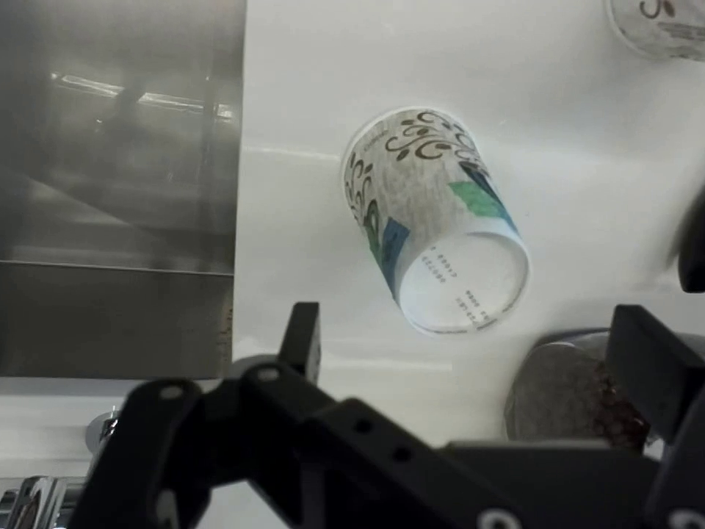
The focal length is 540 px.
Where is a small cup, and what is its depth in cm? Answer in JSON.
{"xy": [421, 195], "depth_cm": 24.4}
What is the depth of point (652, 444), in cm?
30.4
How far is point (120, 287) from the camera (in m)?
0.515
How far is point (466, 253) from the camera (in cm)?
22.9
